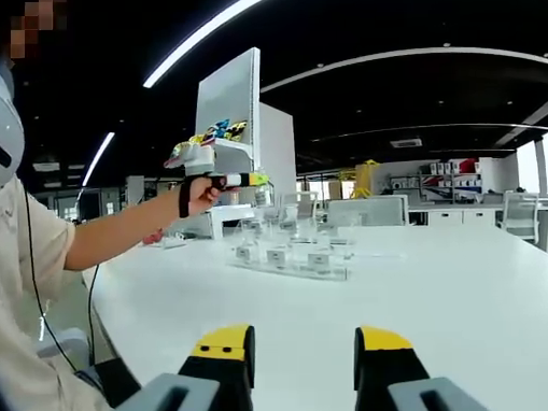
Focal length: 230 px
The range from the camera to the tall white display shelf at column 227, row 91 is 156 cm.
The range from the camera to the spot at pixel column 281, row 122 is 378 cm.
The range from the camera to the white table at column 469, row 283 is 27 cm.
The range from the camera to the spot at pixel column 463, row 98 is 261 cm.
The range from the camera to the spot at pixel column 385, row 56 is 216 cm.
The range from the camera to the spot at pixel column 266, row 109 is 352 cm.
